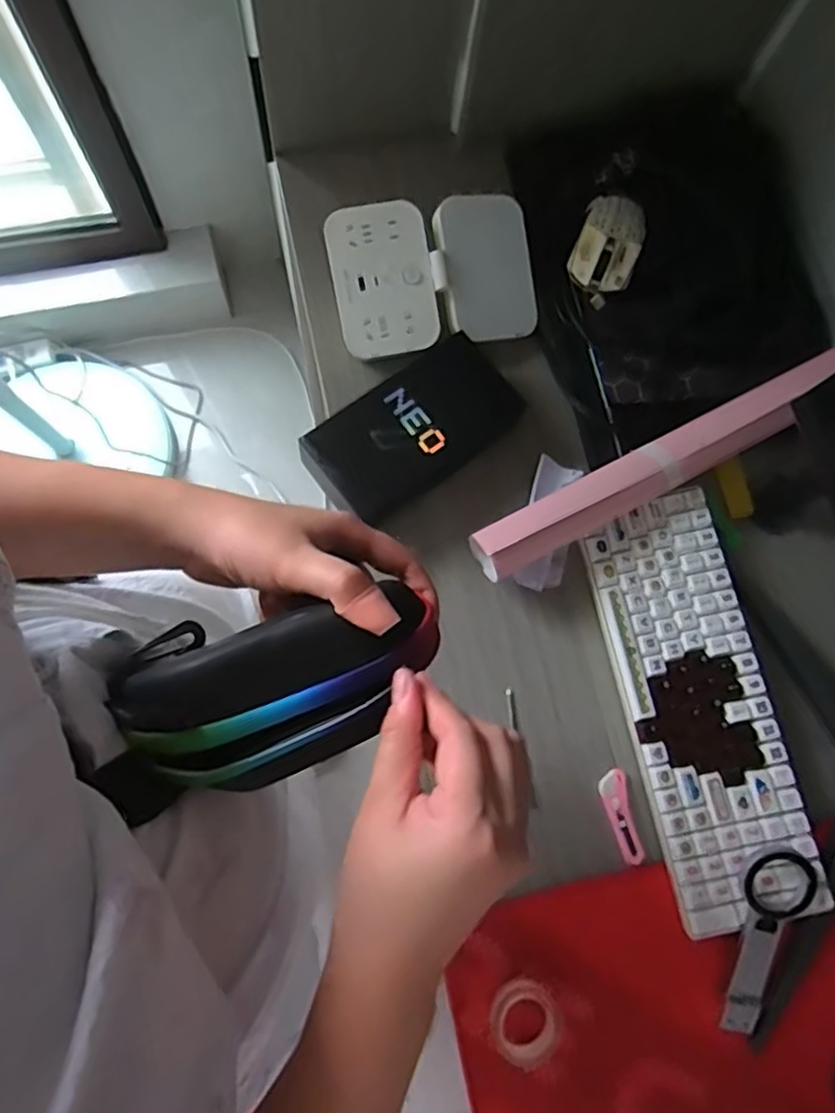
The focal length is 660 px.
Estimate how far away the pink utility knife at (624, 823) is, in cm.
56.4
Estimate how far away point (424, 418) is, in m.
0.57
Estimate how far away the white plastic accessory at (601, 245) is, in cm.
63.0
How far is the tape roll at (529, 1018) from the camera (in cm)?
51.9
